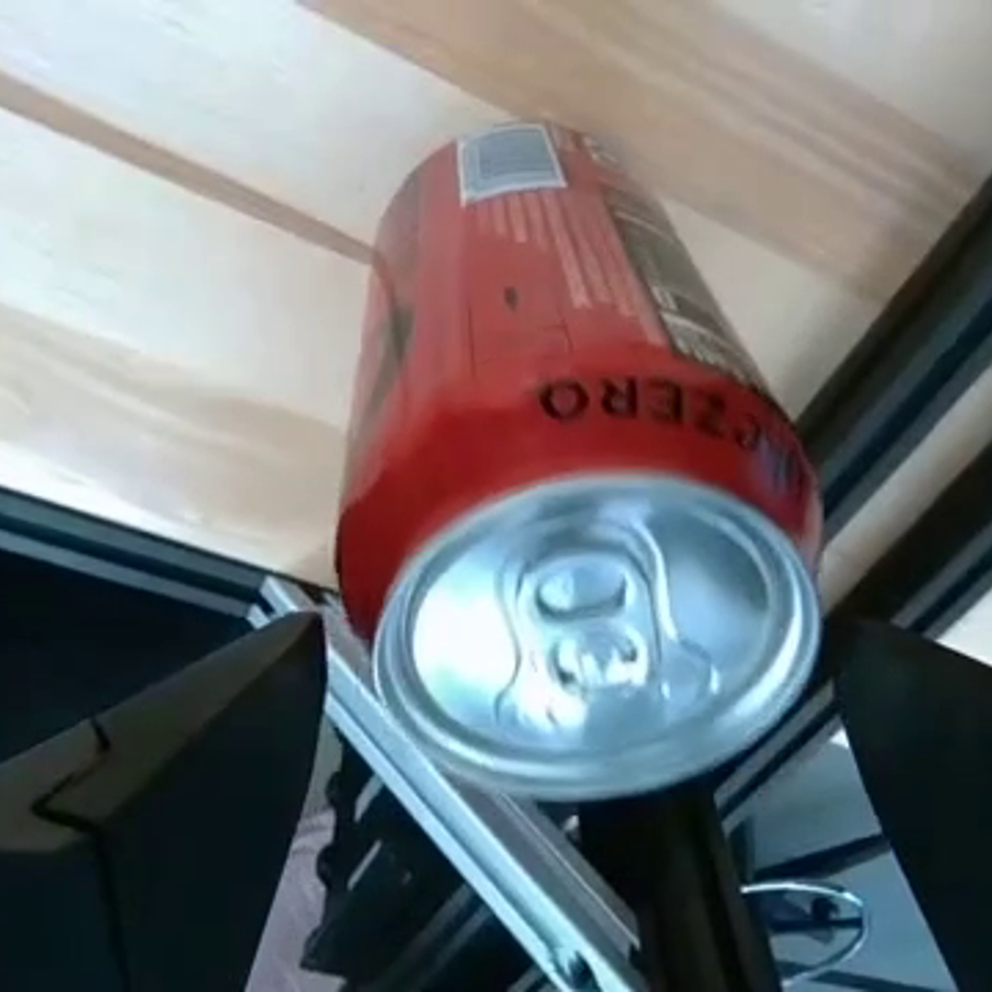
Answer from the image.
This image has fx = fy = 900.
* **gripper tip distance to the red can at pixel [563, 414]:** 3 cm.
